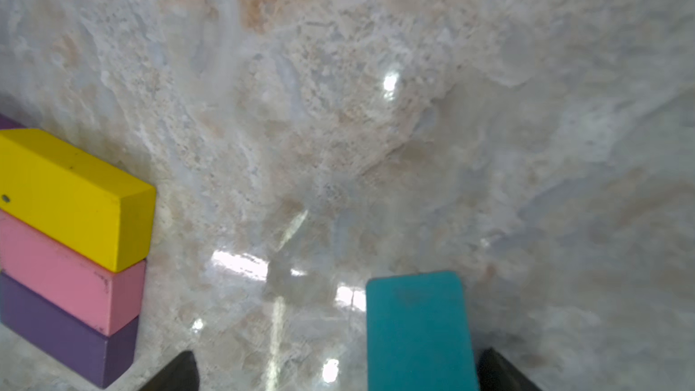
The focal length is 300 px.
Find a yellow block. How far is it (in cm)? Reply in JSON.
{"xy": [58, 187], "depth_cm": 10.9}
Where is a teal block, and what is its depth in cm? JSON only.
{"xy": [423, 384], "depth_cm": 8.1}
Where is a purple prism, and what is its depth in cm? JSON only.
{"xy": [100, 356], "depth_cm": 12.6}
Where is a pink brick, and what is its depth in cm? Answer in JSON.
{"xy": [97, 294], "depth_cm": 11.7}
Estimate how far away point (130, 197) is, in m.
0.11
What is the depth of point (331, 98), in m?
0.09
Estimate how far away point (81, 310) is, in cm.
12.2
